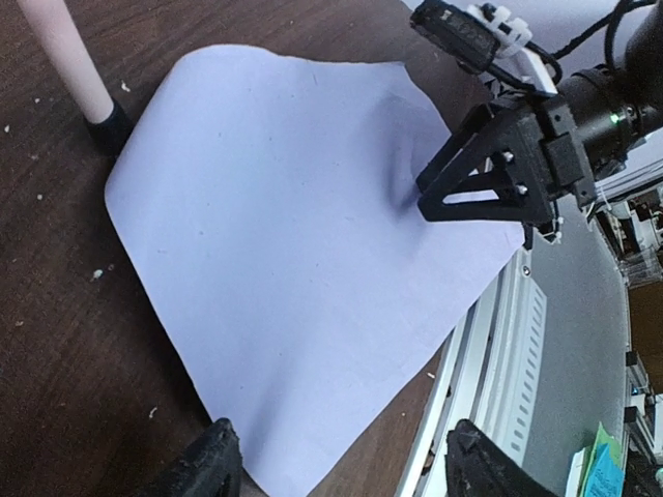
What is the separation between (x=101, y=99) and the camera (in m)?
0.105

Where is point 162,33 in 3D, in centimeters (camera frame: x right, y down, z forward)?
(-11.1, -14.1, 16.7)

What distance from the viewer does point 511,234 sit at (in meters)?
0.300

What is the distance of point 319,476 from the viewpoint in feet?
0.478

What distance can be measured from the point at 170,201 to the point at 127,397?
0.086m

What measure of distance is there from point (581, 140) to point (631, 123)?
0.177 feet

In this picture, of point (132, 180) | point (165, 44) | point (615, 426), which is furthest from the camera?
point (615, 426)

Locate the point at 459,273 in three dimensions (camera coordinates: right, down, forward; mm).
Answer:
(87, 11, 246)

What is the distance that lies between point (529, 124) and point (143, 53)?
0.713 feet

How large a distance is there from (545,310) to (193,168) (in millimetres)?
337

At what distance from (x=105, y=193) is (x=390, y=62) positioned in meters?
0.273

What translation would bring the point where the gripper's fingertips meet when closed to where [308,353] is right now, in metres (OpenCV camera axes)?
(-0.017, -0.007, 0.071)

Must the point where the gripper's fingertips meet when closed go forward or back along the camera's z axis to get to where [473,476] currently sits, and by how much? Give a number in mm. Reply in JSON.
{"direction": "back", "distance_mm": 20}

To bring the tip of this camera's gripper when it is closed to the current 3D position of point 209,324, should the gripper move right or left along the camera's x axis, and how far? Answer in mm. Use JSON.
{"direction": "left", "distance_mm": 57}

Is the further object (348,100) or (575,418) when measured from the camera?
(575,418)

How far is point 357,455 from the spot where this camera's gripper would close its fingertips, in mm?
84

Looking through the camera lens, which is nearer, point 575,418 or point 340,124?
point 340,124

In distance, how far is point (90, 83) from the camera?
0.312 feet

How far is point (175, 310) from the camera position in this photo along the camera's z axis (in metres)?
0.134

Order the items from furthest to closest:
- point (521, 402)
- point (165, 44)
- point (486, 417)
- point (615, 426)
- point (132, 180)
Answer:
point (615, 426)
point (521, 402)
point (486, 417)
point (165, 44)
point (132, 180)

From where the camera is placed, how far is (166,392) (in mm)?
123

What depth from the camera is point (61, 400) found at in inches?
3.84

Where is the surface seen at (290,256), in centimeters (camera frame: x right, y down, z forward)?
(-2.5, -0.2, 17.4)

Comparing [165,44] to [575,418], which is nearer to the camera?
[165,44]

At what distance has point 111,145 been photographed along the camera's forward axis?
0.421 ft

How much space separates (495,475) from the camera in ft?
0.202

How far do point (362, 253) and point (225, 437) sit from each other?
0.136m
